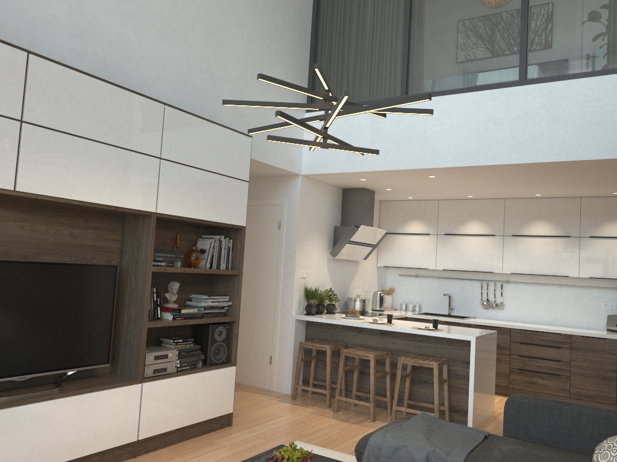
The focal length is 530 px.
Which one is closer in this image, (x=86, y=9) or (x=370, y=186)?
(x=86, y=9)

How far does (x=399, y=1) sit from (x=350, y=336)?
3.54 metres

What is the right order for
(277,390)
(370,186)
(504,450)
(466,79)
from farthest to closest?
(370,186), (277,390), (466,79), (504,450)

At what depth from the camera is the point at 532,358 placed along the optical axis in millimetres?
6167

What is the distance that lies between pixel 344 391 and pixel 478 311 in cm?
250

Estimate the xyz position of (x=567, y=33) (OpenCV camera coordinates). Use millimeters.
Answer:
(2243, -1710, 4631)

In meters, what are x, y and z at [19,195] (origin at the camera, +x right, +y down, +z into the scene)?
(-1.60, -0.20, 2.97)

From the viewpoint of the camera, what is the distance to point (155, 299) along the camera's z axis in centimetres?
390

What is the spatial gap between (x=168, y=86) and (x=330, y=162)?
2.04 meters

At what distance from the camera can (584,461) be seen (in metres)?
2.92

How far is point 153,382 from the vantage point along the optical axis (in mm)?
3765

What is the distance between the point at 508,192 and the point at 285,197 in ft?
8.62

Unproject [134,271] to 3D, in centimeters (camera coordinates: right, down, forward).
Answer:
(-124, 29, 381)

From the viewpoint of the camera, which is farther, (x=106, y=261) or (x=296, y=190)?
(x=296, y=190)

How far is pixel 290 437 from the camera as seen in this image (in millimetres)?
4312

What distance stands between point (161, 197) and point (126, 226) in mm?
358

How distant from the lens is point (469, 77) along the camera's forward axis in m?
5.06

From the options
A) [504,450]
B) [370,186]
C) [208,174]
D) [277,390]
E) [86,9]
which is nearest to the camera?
[504,450]

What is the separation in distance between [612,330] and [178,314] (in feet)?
16.3

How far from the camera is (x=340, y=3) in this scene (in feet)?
19.4

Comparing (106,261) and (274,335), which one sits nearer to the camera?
(106,261)

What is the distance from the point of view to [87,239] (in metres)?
3.68

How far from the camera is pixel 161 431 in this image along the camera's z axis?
3827mm
